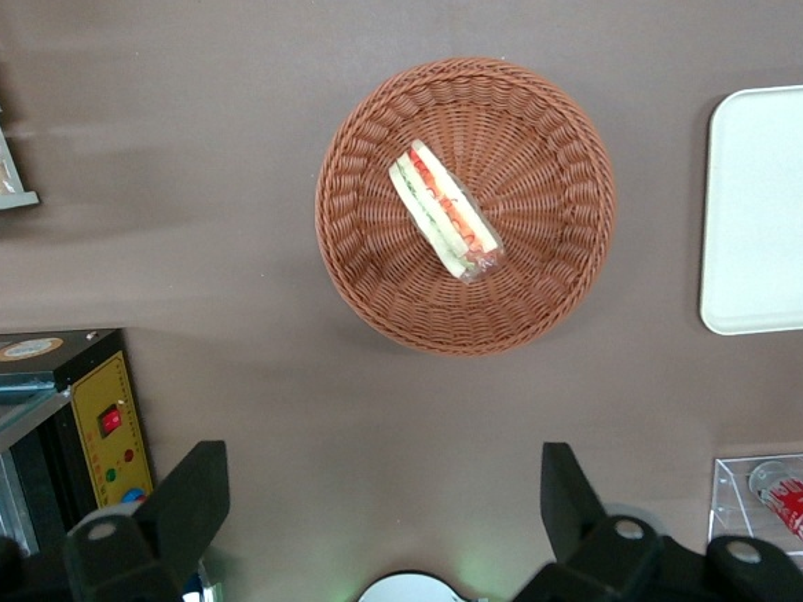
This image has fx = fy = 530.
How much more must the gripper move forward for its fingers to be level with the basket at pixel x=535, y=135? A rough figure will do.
Still 16 in.

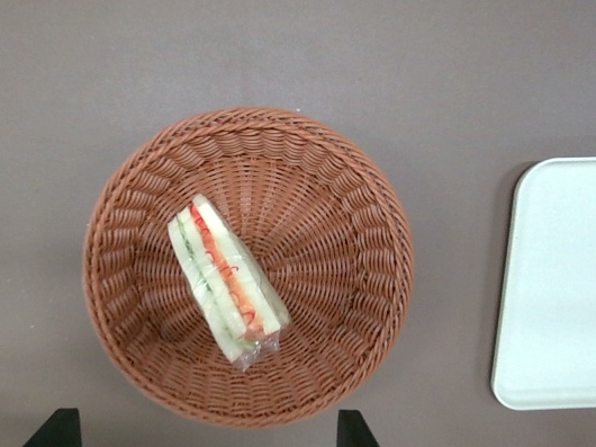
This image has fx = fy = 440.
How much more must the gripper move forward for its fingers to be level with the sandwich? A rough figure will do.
Still 7 in.

